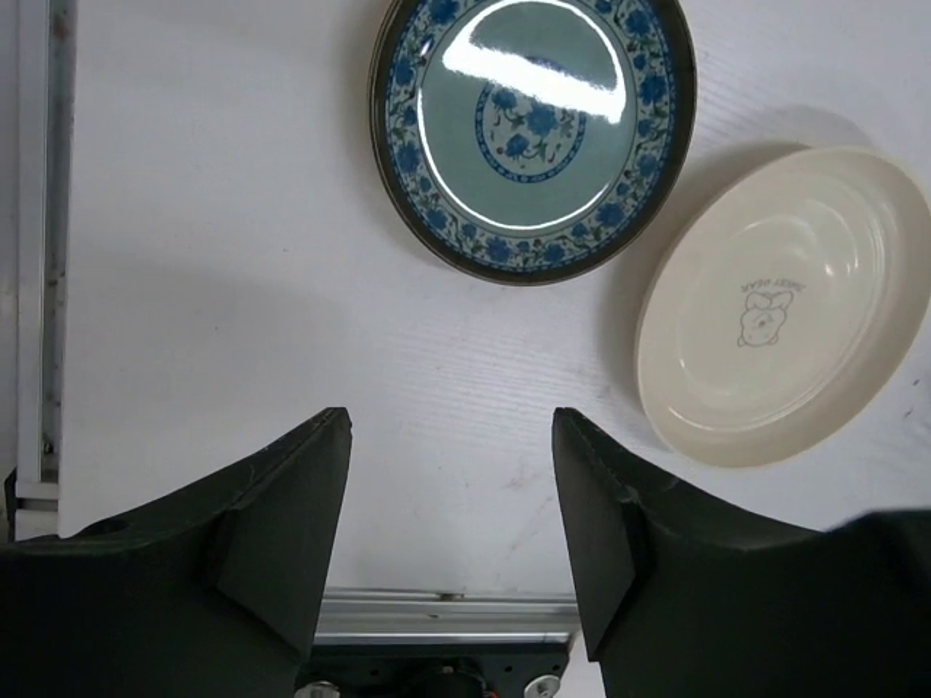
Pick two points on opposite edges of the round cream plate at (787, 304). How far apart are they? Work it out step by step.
Physical span ~ 19.1 cm
Opposite edges: (668, 443), (903, 171)
Span in pixels = sqrt((903 - 668)**2 + (443 - 171)**2) = 359 px
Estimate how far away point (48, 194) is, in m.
0.236
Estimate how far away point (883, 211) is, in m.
0.328
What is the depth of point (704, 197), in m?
0.304
